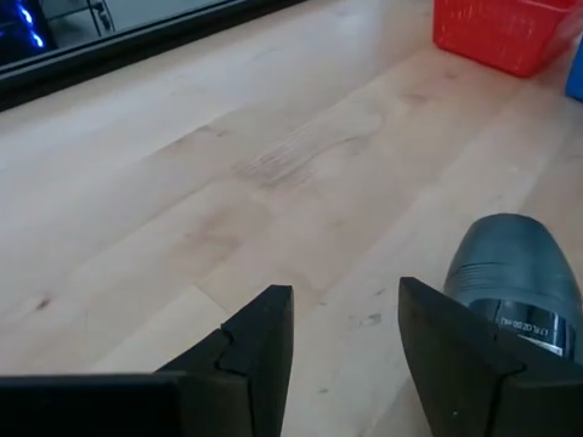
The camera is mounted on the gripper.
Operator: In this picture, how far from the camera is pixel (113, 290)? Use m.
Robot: 0.175 metres.
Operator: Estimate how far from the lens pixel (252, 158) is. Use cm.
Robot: 24.1 centimetres.
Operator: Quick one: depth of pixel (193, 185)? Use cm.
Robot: 22.4 centimetres.
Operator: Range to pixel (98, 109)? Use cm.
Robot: 27.9 centimetres.
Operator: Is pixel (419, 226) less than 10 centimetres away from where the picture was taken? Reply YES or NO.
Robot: NO.
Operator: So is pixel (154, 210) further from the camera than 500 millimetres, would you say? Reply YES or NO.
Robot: NO.
